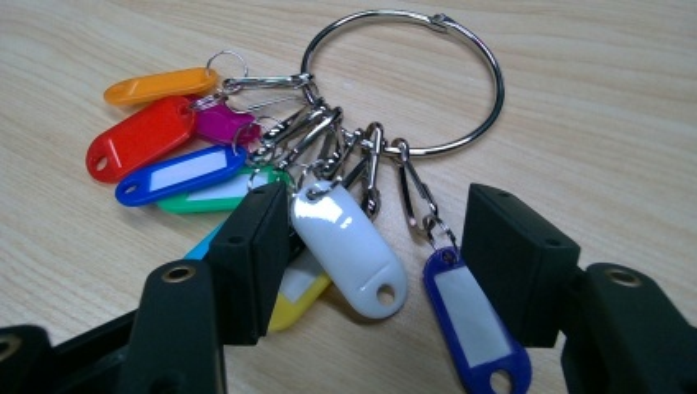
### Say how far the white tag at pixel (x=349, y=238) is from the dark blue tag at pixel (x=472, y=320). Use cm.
4.5 cm

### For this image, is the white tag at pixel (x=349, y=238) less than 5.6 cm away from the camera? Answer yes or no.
No

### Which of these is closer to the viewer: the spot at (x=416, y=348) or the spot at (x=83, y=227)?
The spot at (x=416, y=348)

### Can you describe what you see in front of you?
I see a large silver metal ring lying on a light wood-grain surface, with a bunch of colorful plastic tags attached to it by metal clips. The tags come in colors such as orange, red, purple, blue, green, yellow and white. My black gripper fingers reach in from the bottom of the view.

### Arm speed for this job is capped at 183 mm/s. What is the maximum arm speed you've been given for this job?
The maximum arm speed is 183 mm/s.

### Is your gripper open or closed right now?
It is open.

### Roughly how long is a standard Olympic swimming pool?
An Olympic swimming pool is 50 meters long.

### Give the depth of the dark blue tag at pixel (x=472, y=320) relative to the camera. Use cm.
10.8 cm

